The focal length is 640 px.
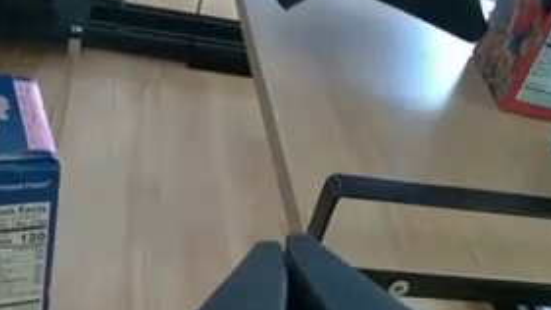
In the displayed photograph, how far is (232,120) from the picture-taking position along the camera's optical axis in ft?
1.839

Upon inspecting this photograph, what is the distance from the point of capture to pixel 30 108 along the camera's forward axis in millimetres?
285

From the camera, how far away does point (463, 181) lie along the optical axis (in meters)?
0.290

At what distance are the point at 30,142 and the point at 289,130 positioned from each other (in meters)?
0.113

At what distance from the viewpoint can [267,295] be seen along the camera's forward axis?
79 millimetres

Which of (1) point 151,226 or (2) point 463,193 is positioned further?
(1) point 151,226

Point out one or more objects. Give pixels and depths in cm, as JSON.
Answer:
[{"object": "blue box", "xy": [4, 208], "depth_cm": 26.6}]

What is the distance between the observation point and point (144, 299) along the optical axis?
375 mm

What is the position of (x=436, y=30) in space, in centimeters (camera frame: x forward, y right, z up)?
(43.4, 10.7, 8.4)

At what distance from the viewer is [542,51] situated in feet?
1.089

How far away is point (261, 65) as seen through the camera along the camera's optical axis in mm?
332

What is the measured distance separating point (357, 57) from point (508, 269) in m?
0.163

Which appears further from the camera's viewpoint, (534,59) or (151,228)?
(151,228)

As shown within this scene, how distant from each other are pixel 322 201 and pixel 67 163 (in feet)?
0.969

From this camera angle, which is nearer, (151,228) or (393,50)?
(393,50)

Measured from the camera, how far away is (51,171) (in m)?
0.267

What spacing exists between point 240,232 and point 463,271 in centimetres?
22.8

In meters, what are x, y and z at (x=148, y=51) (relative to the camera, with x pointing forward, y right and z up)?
(0.609, -0.124, 0.100)
